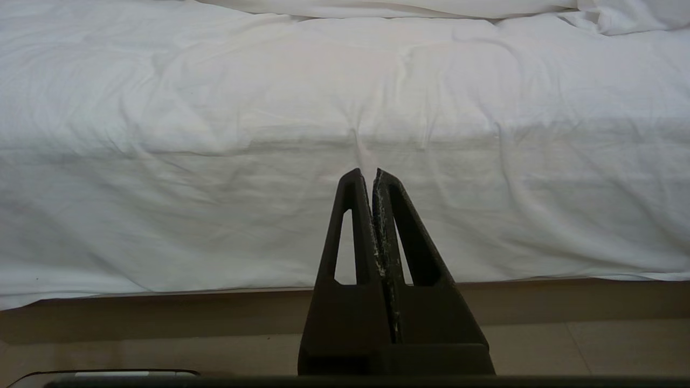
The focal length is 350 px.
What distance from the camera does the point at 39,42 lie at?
1.578 ft

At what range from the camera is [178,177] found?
1.251 feet

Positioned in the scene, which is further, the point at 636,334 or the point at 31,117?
the point at 636,334

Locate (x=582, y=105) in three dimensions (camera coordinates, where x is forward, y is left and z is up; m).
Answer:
(0.361, -0.248, 0.095)

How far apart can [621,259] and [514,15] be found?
37.0cm

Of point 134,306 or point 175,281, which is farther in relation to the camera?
point 134,306

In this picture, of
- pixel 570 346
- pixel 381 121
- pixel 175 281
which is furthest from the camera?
pixel 570 346

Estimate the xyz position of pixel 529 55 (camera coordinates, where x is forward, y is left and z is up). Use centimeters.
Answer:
(40.2, -21.4, 16.3)

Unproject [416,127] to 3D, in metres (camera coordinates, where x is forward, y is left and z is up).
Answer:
(0.360, -0.073, 0.071)

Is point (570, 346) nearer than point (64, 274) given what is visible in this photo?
No

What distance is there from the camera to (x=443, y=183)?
1.259 ft

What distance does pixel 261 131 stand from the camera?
1.186 feet

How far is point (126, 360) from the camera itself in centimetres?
72.5

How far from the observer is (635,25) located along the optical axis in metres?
0.444

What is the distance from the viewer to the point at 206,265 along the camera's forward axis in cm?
46.1

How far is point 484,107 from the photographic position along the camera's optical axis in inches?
14.33

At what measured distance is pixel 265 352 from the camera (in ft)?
2.406

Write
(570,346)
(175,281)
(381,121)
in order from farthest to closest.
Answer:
1. (570,346)
2. (175,281)
3. (381,121)

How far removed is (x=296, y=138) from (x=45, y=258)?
397 millimetres

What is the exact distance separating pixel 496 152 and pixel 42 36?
640 mm

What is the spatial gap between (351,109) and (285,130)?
71 millimetres

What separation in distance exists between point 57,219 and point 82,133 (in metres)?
0.121

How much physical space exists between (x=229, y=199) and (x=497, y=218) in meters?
0.311
